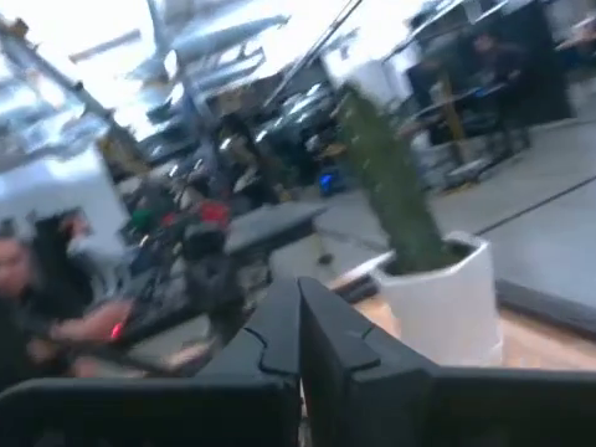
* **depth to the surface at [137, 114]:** 443 centimetres
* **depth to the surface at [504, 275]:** 254 centimetres
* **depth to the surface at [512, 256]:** 273 centimetres
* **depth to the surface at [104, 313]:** 101 centimetres
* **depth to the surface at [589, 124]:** 525 centimetres
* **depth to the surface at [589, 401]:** 4 centimetres
